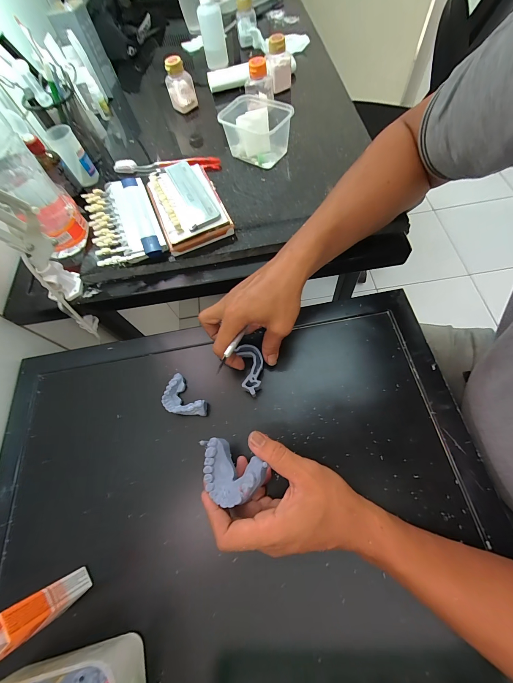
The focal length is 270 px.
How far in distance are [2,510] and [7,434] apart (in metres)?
0.10

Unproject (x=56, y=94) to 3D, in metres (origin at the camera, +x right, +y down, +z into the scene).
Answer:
(-0.329, -0.407, 0.443)

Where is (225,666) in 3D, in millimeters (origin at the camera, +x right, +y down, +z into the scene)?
(-32, 336, 278)

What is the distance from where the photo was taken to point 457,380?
1.496ft

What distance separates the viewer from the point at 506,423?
0.29 metres

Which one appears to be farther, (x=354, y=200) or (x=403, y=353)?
(x=403, y=353)

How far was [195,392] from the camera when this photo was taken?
0.38m

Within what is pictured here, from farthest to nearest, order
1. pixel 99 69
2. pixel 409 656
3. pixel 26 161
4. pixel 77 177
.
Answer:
pixel 99 69
pixel 77 177
pixel 26 161
pixel 409 656

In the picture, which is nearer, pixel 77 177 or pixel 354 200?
pixel 354 200

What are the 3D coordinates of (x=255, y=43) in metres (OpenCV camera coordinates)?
(-0.002, -0.666, 0.599)

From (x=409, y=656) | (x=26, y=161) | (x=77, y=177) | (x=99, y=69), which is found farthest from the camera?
(x=99, y=69)

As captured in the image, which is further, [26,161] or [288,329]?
[26,161]

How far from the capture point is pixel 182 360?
0.40 m

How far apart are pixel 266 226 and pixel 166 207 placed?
14.6cm

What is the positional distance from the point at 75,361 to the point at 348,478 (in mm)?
418

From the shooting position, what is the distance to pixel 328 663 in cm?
28.1

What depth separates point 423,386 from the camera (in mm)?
345

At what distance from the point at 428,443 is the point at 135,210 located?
0.52 m

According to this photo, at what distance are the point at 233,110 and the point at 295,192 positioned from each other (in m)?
0.17

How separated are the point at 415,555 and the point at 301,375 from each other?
210mm

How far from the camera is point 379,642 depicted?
0.968 feet

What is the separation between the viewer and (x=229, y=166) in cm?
45.7

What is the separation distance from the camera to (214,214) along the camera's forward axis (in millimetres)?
379
